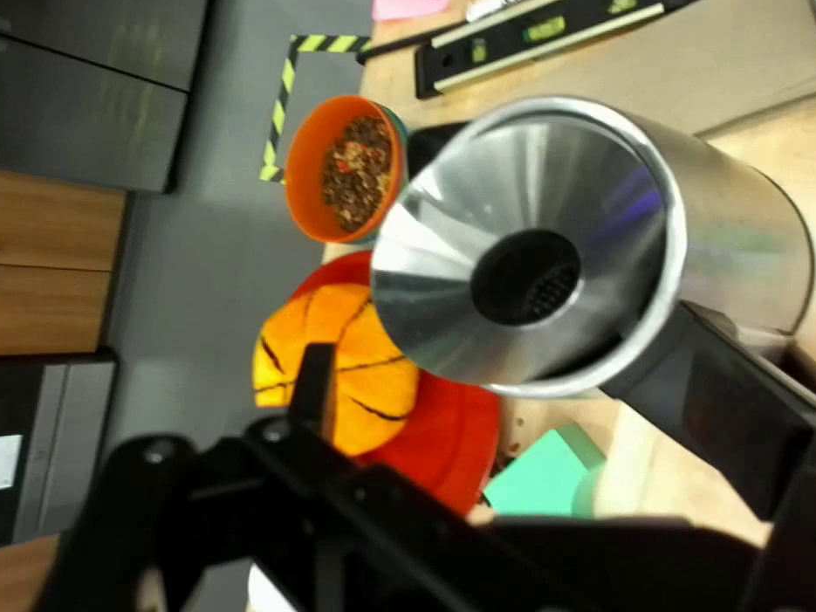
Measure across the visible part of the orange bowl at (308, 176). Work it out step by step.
True span ≈ 12.3 cm
Edges: (313, 239), (374, 102)
Span in the image = √((374 - 313)² + (239 - 102)²) = 150 px
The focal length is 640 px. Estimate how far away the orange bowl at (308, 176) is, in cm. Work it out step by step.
Depth = focal length × true span / span in the image = 640 × 12.3 / 150 = 52.5 cm
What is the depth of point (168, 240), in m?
2.523
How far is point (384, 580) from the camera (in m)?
0.084
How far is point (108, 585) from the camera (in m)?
0.079
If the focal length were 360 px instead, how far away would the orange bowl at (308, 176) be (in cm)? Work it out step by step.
Depth = focal length × true span / span in the image = 360 × 12.3 / 150 = 29.5 cm
